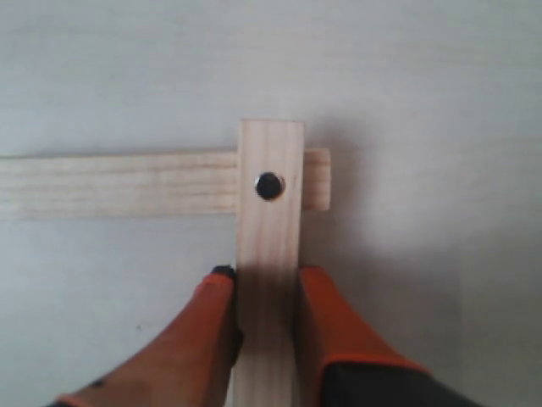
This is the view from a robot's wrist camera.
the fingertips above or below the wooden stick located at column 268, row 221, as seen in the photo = below
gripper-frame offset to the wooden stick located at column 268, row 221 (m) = right by 0.000; up by 0.025; back by 0.003
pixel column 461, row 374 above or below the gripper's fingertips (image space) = below
